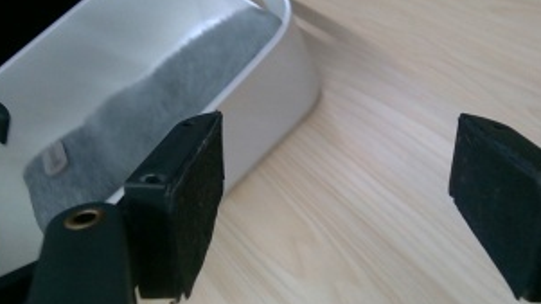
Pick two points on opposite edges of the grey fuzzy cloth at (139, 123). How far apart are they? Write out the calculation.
True size ≈ 21.7 cm
Edge pixels: (32, 208), (275, 16)
Size in the image = √((275 − 32)² + (208 − 16)²) = 310 px
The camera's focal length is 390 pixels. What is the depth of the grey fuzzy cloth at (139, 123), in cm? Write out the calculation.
Depth = focal length × true size ÷ size in the image = 390 × 21.7 ÷ 310 = 27.3 cm
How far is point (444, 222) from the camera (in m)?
0.244
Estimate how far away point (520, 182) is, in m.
0.073
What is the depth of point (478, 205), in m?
0.089
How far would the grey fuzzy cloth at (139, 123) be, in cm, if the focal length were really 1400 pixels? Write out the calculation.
Depth = focal length × true size ÷ size in the image = 1400 × 21.7 ÷ 310 = 98.0 cm
